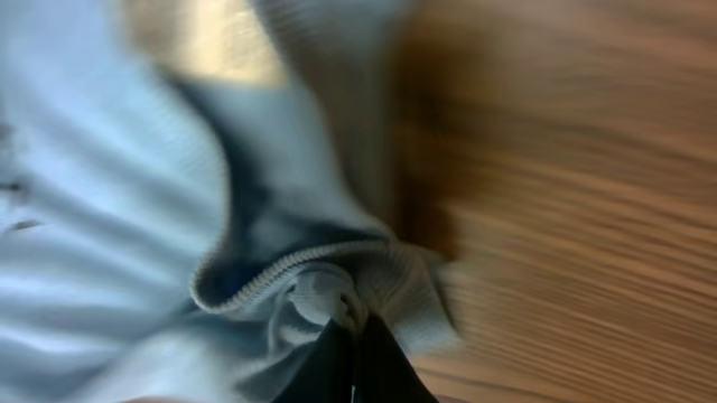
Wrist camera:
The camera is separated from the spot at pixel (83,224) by 12.8 cm.
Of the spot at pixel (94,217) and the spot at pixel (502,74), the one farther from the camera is the spot at pixel (94,217).
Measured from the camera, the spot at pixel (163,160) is 11.6 cm away.
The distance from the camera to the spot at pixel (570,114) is 10.2 cm.
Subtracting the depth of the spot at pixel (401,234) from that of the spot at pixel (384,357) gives -5.7 cm.
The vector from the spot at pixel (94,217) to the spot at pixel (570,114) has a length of 15.7 cm.
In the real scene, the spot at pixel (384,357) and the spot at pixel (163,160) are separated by 9.3 cm, point to point.
